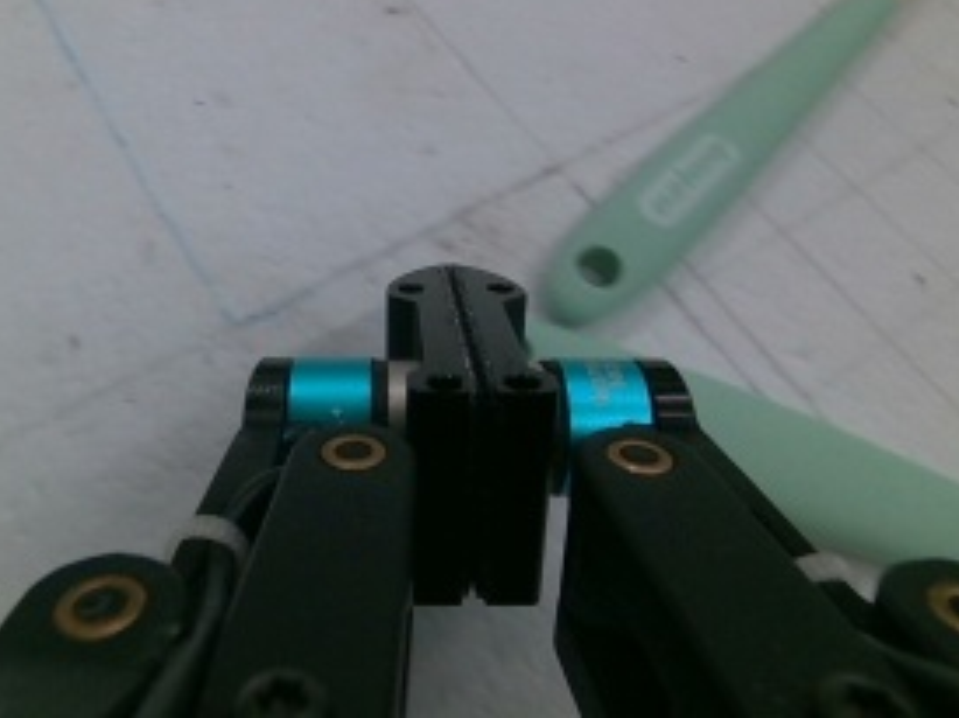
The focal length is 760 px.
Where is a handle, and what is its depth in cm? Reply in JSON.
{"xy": [645, 225], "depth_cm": 12.3}
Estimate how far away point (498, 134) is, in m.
0.139
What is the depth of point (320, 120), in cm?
13.8
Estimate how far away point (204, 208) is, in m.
0.127
